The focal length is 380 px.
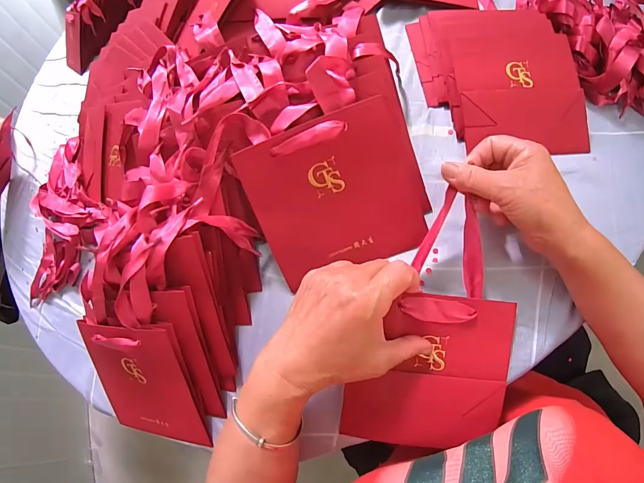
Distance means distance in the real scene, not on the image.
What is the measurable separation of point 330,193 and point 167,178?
0.153m

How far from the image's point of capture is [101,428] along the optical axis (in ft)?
4.359

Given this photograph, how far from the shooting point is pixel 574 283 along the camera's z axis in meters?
0.247

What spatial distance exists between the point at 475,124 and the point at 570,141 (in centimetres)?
10.3

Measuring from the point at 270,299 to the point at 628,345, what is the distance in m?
0.322

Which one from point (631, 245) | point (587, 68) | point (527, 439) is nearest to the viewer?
point (527, 439)

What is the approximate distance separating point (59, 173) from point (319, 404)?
51.0cm

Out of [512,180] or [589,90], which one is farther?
[589,90]

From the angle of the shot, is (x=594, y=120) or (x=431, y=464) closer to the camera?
(x=431, y=464)

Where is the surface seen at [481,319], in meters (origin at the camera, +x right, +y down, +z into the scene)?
(0.132, 0.066, 0.289)

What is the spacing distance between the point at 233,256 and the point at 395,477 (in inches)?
9.34

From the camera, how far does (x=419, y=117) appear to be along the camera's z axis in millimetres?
366

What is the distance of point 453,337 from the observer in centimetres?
29.1

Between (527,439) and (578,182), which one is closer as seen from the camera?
(527,439)

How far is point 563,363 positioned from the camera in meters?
0.421

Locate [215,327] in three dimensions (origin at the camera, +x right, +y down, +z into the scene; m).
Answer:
(-0.096, 0.075, 0.316)

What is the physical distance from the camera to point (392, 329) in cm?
29.9

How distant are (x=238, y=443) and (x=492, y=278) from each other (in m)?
0.259

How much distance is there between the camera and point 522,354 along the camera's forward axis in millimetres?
280

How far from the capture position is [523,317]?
0.285 meters

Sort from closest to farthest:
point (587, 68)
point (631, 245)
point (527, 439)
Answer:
point (527, 439) → point (631, 245) → point (587, 68)

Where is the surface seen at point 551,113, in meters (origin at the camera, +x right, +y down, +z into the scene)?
(0.227, -0.133, 0.310)

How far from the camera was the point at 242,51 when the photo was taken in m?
0.359
